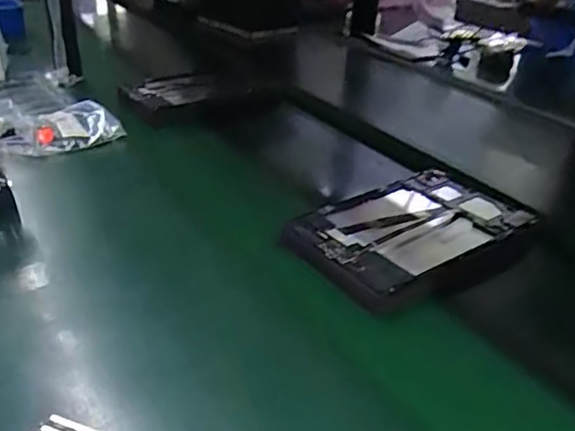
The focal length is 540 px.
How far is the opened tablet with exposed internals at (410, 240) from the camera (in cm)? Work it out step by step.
Edge pixels: (285, 238), (536, 216)
Real size: about 27.6 cm
Size in pixels = sqrt((536 - 285)^2 + (238 - 216)^2) = 252 px
Depth = focal length * real size / size in pixels = 540 * 27.6 / 252 = 59.1 cm
